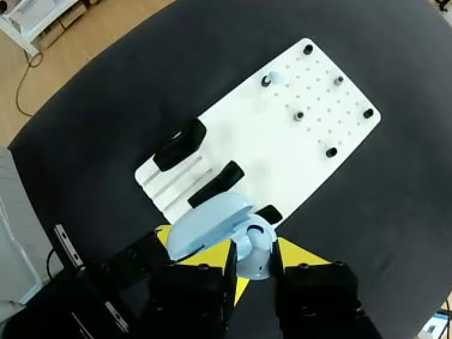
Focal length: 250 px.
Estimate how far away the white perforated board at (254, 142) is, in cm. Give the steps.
Real size ~ 15.6 cm
Edge pixels: (219, 101), (302, 200)
Apparent size = sqrt((302 - 219)**2 + (200 - 101)**2) = 129 px
Distance from the camera = focal length * real size / apparent size = 250 * 15.6 / 129 = 30.2 cm
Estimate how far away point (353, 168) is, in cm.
31.7
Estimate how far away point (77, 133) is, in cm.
28.1
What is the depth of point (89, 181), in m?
0.273
